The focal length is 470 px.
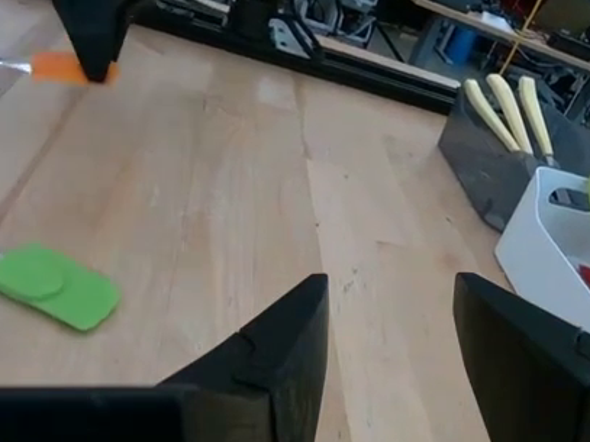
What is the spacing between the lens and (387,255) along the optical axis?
0.351m

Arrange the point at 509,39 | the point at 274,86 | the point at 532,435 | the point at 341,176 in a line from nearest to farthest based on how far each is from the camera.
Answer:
the point at 532,435 → the point at 341,176 → the point at 274,86 → the point at 509,39

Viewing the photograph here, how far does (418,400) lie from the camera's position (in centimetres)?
25.7

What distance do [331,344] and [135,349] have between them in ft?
0.340

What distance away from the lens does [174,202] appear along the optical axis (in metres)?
0.328

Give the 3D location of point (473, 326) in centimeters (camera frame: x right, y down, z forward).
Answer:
(3.5, 2.1, 9.0)

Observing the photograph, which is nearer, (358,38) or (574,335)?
(574,335)

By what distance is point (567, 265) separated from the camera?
1.000ft

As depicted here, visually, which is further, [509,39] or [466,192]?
[509,39]

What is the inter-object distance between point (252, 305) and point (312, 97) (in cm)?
32.7

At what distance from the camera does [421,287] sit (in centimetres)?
33.3

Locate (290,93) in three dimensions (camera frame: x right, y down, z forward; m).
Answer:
(-0.004, -0.144, 0.532)

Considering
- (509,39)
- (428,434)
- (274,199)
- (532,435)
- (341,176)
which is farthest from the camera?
(509,39)

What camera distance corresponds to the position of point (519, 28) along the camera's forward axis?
2107mm

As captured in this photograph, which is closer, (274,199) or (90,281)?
(90,281)

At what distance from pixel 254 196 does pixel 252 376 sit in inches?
11.89

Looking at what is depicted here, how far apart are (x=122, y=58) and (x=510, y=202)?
1.284ft

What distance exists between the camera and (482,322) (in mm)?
86

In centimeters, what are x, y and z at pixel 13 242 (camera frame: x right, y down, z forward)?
(-14.8, 1.1, 26.6)

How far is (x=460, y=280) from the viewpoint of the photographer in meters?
0.101

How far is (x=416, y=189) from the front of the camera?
446mm

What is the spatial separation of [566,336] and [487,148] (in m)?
0.408

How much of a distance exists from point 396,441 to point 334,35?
6.805 feet
